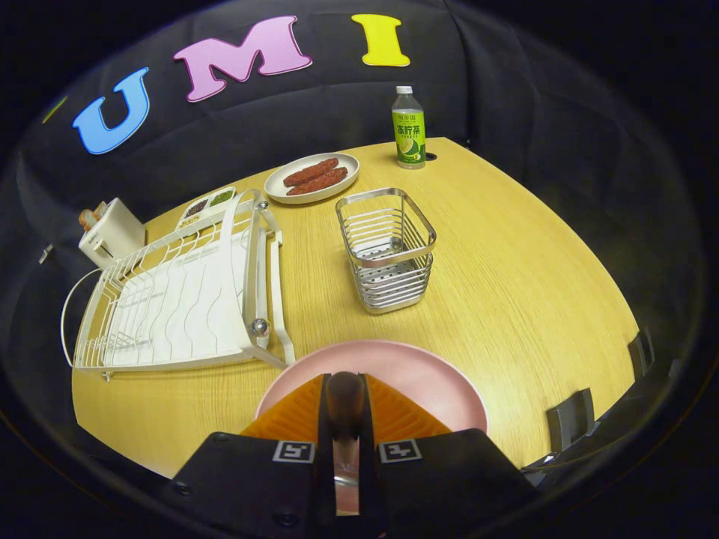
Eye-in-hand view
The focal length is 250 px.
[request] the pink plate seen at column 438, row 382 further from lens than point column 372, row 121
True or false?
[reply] false
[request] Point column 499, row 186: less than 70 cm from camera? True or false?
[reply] true
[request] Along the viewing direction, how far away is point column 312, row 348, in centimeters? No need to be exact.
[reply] 23 cm, roughly.
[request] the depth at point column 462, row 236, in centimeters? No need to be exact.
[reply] I'd say 30 cm.
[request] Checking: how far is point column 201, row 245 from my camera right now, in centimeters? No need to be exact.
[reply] Its depth is about 38 cm.
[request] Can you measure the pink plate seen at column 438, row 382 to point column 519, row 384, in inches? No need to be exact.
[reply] Looks like 3 in.
